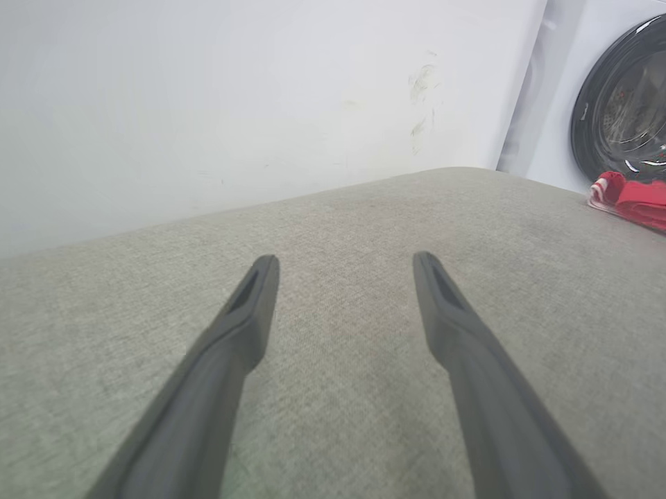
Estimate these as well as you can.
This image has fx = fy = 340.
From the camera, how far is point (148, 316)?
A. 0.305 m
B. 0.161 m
B
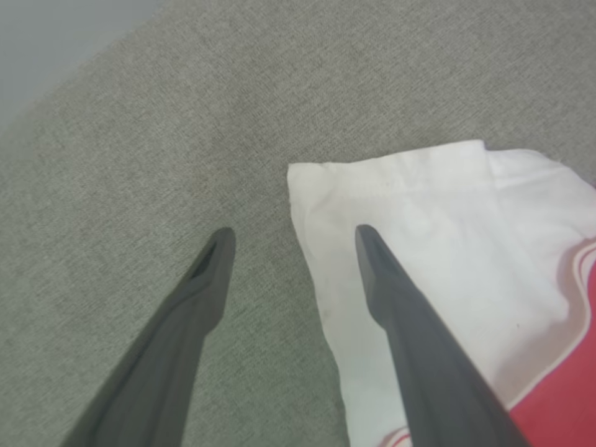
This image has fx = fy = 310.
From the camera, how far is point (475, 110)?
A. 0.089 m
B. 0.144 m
B
